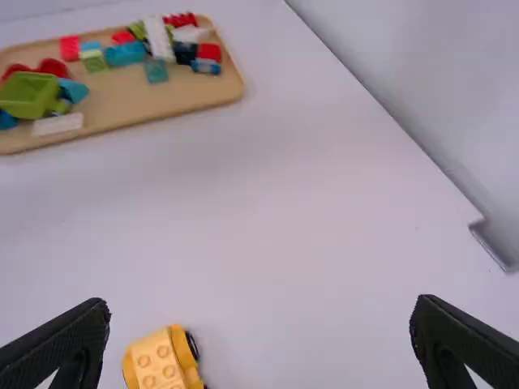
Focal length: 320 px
distance, fingertips to the dark wheel at <193, 348>:
21.9 cm
